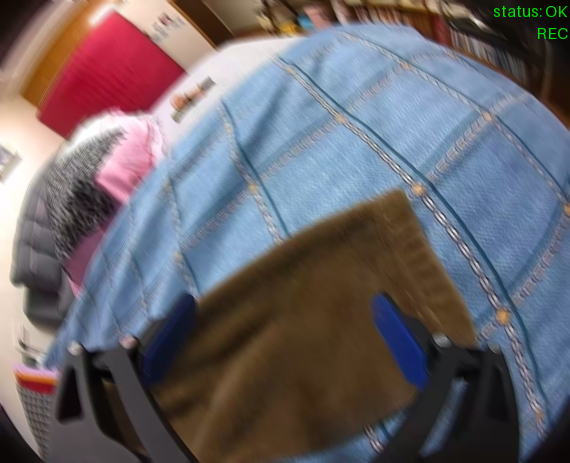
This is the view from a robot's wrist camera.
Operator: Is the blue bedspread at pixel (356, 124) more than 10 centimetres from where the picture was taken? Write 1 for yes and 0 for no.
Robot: 1
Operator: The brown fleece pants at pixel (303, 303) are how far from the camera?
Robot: 16.6 centimetres.
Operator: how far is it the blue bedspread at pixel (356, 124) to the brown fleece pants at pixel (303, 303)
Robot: 18.3 centimetres.
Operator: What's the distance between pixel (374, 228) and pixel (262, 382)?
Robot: 15.3 centimetres.
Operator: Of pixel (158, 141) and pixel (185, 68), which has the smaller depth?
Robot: Pixel (158, 141).
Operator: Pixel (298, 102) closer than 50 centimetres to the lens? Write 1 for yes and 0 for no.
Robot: 1
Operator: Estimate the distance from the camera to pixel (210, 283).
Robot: 23.1 centimetres.
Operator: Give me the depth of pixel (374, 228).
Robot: 15.7 centimetres.
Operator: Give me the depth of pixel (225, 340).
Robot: 17.5 centimetres.
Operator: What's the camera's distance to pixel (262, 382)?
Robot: 14.9 centimetres.
